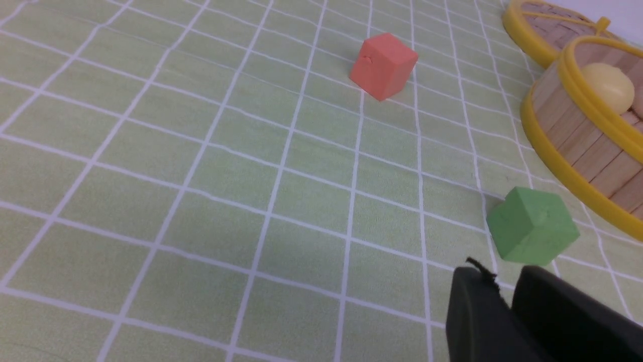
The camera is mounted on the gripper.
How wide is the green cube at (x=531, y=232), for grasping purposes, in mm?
52 millimetres
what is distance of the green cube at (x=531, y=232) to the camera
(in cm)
27.2 centimetres
